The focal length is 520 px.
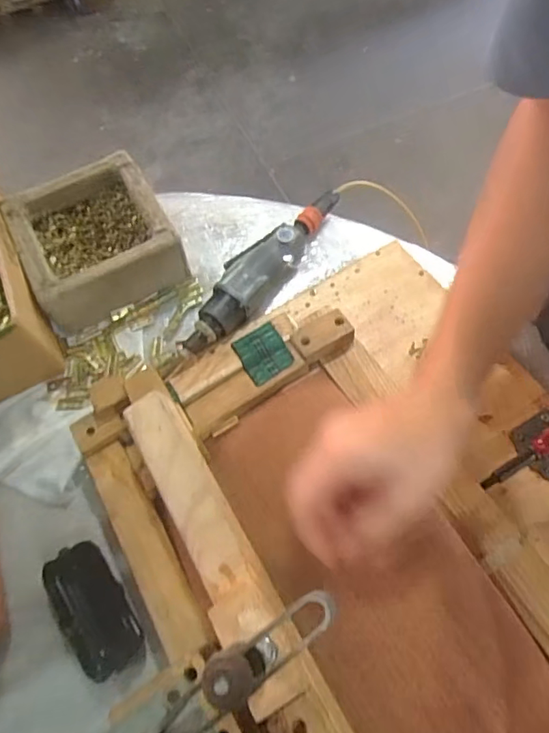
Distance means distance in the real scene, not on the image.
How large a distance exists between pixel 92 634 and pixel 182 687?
143mm

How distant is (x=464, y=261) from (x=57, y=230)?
49.4cm

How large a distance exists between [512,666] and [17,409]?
51.5 cm

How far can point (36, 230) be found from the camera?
0.630 m

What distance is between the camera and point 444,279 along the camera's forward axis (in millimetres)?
628

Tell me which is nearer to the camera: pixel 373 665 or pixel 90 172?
pixel 373 665

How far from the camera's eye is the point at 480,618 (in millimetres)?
402

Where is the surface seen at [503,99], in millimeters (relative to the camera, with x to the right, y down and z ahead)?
(831, -970, 1809)

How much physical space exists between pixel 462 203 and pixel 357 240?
4.800ft

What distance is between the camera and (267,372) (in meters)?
0.510

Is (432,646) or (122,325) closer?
(432,646)

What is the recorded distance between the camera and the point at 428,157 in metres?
1.878

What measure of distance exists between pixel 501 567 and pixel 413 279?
1.048ft

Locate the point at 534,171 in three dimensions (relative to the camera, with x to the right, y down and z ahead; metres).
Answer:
(0.171, -0.128, 0.328)

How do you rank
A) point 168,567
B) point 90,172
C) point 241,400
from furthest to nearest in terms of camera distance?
point 90,172, point 241,400, point 168,567

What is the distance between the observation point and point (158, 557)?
449mm

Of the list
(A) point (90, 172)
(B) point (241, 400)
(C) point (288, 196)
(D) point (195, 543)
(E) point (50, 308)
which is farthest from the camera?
(C) point (288, 196)

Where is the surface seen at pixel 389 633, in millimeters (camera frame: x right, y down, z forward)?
(86, 199, 396)

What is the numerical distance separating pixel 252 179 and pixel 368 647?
1789mm

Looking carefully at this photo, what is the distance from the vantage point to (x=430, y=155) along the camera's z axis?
73.80 inches

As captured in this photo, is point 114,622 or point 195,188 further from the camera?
point 195,188

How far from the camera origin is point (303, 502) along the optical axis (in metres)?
0.363

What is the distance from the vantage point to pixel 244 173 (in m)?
1.917
